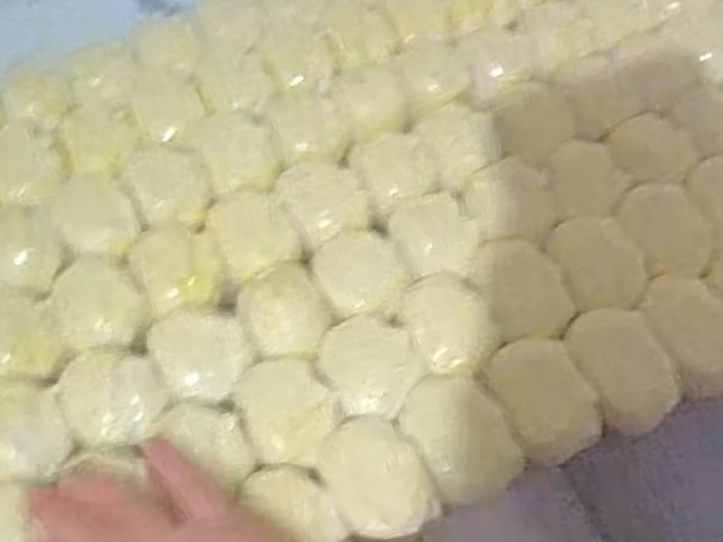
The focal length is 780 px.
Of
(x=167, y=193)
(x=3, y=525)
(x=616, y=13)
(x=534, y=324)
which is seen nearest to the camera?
(x=3, y=525)

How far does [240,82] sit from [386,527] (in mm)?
292

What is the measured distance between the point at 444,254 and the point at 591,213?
8.8cm

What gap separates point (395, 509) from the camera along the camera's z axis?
378mm

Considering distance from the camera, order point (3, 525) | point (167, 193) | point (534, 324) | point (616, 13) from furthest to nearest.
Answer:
point (616, 13)
point (167, 193)
point (534, 324)
point (3, 525)

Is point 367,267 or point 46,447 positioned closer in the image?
point 46,447

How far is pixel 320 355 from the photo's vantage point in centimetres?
41.8

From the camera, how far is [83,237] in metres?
0.454

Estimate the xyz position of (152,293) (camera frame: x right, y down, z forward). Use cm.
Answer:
(-11.9, 1.3, 43.8)

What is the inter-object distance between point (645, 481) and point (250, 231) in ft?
0.841

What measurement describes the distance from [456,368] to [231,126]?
20.8cm

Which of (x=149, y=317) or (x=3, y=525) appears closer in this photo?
(x=3, y=525)

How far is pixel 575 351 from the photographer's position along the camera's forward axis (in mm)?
416

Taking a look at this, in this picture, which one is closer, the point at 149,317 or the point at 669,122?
the point at 149,317

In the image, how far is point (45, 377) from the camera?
1.365ft

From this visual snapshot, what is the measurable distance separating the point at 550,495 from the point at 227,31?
35.8 centimetres

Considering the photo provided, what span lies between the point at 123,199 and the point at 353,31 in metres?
0.191

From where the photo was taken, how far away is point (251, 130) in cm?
48.6

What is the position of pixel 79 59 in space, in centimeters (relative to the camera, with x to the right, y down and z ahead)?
(-19.2, -14.4, 52.5)

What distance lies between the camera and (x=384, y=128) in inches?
19.06

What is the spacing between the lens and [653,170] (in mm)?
463

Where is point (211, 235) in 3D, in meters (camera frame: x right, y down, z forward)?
(-0.089, -0.021, 0.456)

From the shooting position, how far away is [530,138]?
478 millimetres
